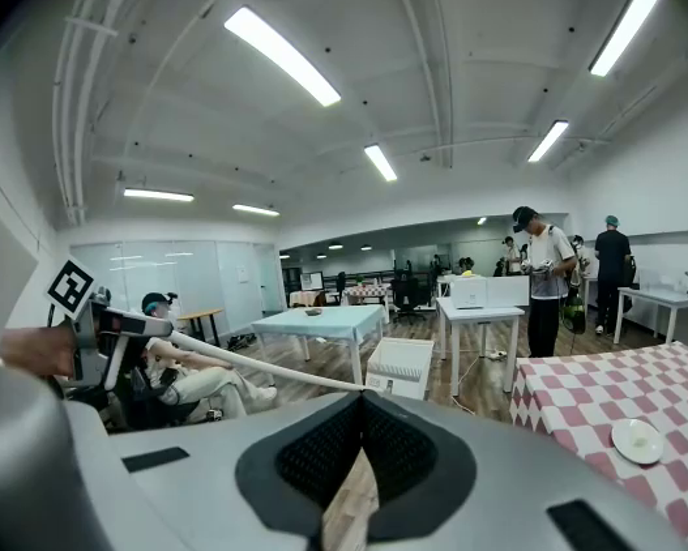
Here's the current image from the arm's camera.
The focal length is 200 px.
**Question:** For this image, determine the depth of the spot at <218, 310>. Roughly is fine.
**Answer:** 392 centimetres

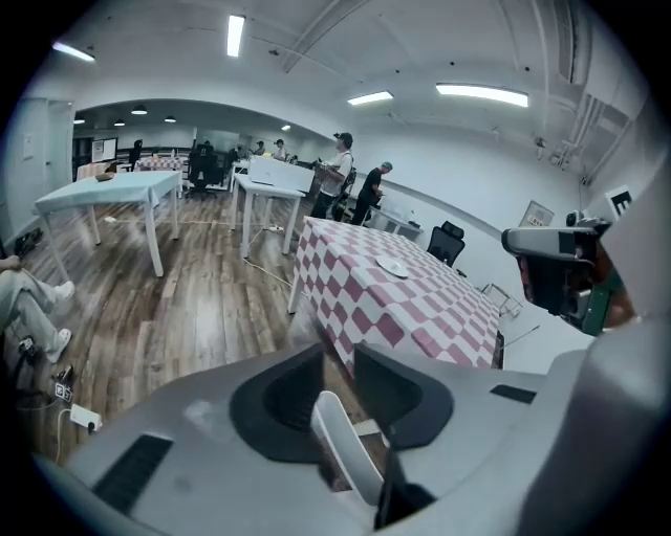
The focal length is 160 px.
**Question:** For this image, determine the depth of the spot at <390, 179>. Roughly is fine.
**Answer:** 367 centimetres

